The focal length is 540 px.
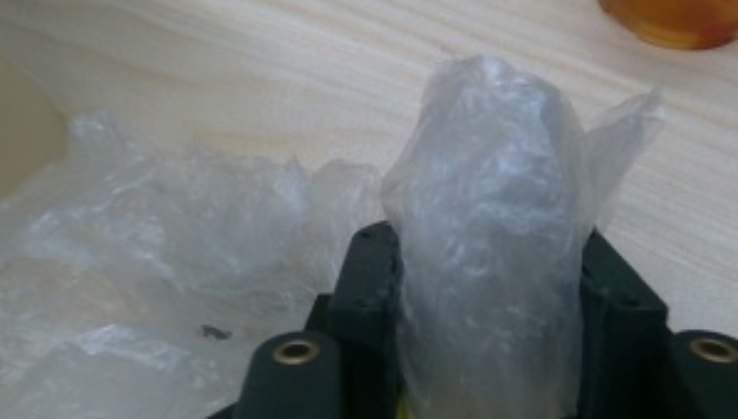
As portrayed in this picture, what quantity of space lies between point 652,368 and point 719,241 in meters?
0.071

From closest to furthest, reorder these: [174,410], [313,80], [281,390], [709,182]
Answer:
[281,390]
[174,410]
[709,182]
[313,80]

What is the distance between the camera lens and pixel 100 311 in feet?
0.392

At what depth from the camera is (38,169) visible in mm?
140

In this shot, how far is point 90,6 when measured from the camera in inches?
7.40

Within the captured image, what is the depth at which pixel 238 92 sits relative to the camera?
0.532ft

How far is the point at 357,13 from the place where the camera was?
0.168 meters

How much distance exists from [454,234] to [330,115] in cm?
8.2

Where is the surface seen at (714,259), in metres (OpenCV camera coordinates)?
(0.081, 0.012, 0.118)

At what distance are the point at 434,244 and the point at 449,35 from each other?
0.318ft

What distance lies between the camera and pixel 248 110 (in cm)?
15.9

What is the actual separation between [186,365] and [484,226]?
6.7 centimetres

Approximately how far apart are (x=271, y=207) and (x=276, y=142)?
0.031m

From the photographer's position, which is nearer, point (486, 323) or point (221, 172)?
point (486, 323)

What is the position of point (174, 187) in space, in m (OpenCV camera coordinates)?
(-0.047, -0.005, 0.137)

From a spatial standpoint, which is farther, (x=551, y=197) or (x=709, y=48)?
(x=709, y=48)

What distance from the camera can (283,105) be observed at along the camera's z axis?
0.517ft

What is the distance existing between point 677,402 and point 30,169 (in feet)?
0.474

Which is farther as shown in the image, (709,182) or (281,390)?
(709,182)

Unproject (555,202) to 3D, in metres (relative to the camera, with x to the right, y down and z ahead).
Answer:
(0.028, -0.001, 0.079)

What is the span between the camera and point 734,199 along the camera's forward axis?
0.124 m

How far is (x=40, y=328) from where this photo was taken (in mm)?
117

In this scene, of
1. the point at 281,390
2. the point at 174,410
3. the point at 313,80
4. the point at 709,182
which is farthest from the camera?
the point at 313,80
